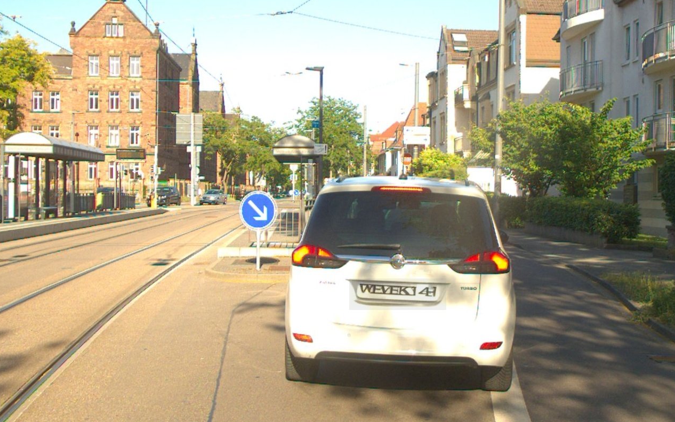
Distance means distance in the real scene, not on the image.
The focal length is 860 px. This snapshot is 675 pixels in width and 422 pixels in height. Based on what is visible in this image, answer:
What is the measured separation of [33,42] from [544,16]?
32435 millimetres

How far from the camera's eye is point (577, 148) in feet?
92.7

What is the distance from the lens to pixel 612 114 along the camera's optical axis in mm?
34188

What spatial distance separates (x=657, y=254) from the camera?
19.9 m

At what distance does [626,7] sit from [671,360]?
28221 millimetres

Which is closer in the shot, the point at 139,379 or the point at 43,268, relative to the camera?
the point at 139,379

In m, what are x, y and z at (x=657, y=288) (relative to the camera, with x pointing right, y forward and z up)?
(4.79, 12.78, -1.11)

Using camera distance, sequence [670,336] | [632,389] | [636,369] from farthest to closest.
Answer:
[670,336] → [636,369] → [632,389]

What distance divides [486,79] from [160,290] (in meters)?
50.8

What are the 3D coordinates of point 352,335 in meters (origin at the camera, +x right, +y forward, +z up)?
(0.11, 6.19, -0.85)

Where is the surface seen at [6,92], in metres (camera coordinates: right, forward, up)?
(-21.73, 56.97, 7.43)

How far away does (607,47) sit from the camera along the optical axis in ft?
114

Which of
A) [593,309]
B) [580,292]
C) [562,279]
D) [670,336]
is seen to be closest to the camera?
[670,336]

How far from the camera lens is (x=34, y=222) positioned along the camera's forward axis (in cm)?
3135

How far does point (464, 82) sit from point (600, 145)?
3607 centimetres

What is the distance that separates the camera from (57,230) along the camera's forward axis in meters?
29.5

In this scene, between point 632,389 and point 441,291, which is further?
point 632,389

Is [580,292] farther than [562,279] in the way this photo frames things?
No

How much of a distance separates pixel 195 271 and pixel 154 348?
25.0 ft

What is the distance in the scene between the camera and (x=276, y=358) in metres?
7.86

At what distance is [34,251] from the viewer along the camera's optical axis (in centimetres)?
2168

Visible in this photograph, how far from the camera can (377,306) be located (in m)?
6.27

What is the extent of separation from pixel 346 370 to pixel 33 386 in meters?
2.57
